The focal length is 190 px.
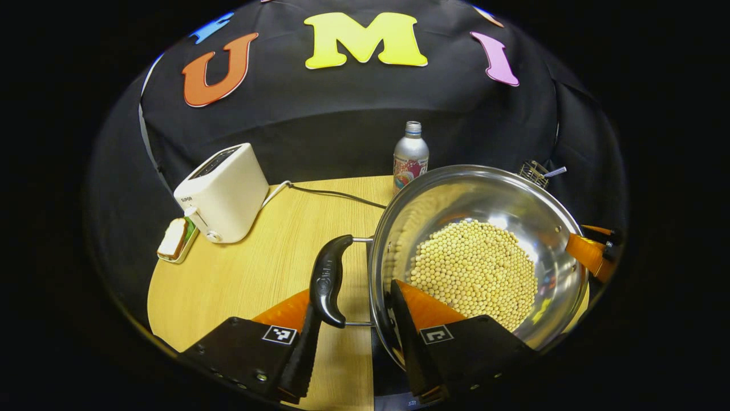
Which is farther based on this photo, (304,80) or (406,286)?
(304,80)

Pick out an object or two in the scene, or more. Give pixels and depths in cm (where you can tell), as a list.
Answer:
- white toaster (222, 191): 23.7 cm
- steel pot (501, 199): 19.0 cm
- wooden table (257, 268): 25.1 cm
- bottle (410, 157): 29.7 cm
- small dish (174, 239)
- black handle (326, 279): 10.9 cm

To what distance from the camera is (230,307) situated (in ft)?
0.614

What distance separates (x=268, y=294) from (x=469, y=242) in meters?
0.287

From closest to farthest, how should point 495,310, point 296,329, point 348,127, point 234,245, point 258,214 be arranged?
1. point 296,329
2. point 495,310
3. point 234,245
4. point 258,214
5. point 348,127

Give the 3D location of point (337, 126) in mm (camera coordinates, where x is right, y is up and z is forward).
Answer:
(-77, 263, 465)

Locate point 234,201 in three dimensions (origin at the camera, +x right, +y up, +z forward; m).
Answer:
(-0.234, 0.014, 0.270)

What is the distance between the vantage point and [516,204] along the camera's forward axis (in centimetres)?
18.0

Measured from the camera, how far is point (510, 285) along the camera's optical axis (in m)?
0.140

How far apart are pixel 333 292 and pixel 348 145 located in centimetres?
48.9

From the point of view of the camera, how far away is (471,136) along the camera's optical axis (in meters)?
0.522

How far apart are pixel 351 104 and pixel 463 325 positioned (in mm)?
540

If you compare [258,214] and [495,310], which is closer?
[495,310]

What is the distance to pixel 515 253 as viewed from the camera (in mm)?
166

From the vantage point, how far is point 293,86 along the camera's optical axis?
0.358 meters

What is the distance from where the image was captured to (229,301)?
19.6 centimetres

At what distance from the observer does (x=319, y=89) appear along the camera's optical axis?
38.2 cm

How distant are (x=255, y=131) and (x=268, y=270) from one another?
0.463m
